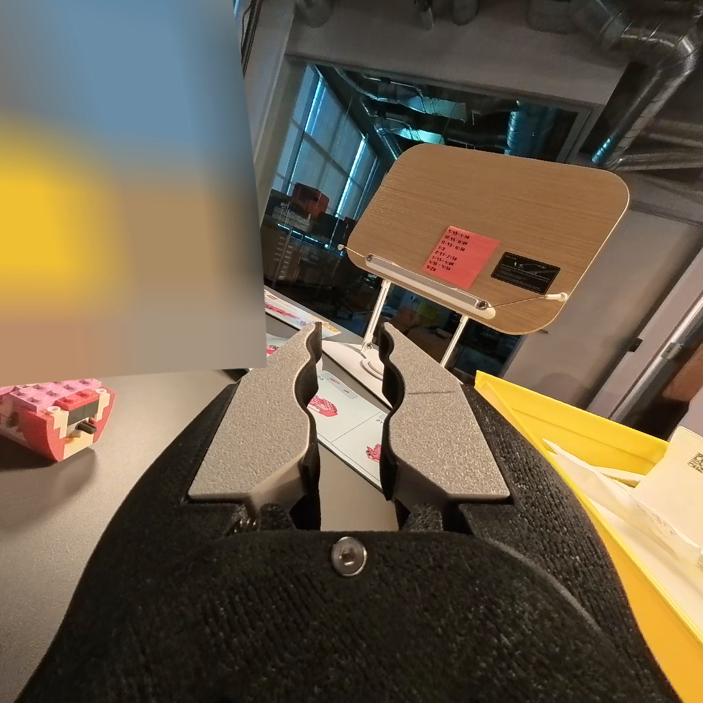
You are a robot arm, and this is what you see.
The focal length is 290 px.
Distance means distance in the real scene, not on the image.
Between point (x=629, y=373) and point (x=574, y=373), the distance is 48 centimeters.
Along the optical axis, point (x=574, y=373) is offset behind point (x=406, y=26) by 95 centimeters.
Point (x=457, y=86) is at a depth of 246 centimeters.
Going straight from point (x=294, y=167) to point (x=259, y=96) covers 128 centimeters.
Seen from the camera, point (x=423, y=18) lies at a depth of 235 centimeters.
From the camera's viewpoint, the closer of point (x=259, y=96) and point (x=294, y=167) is point (x=259, y=96).
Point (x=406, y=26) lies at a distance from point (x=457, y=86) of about 70 centimeters.
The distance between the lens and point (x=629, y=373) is 318 centimeters.
